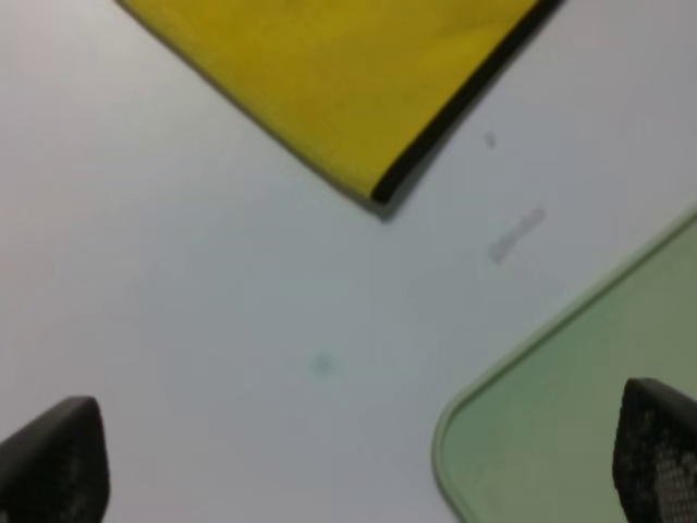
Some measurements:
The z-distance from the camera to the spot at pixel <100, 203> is 32 cm.
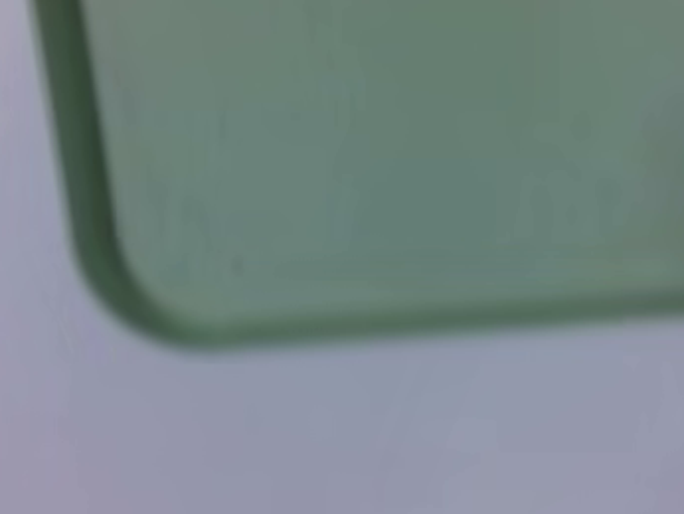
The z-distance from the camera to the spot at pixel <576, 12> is 31 cm.
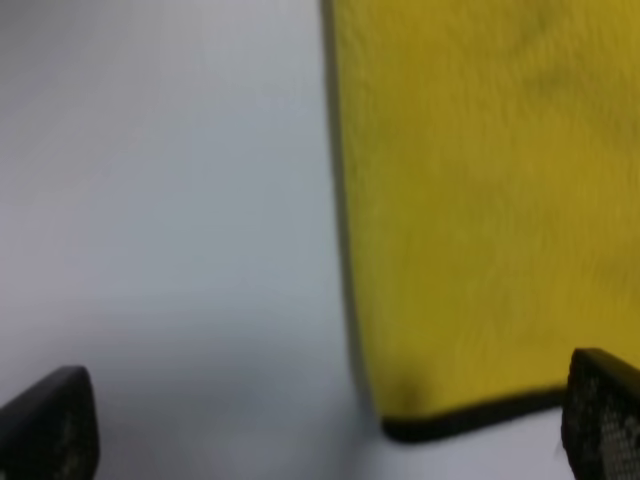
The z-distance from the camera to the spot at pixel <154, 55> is 16 cm.
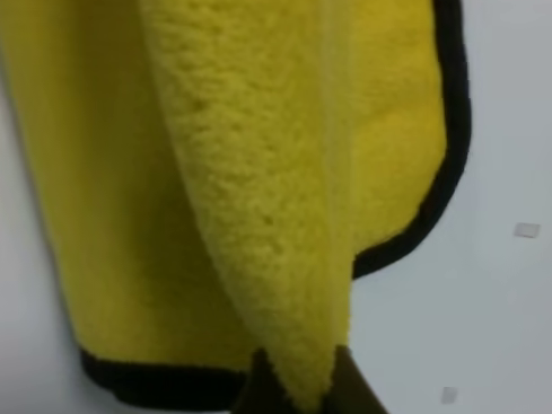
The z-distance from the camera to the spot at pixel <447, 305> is 25 cm.
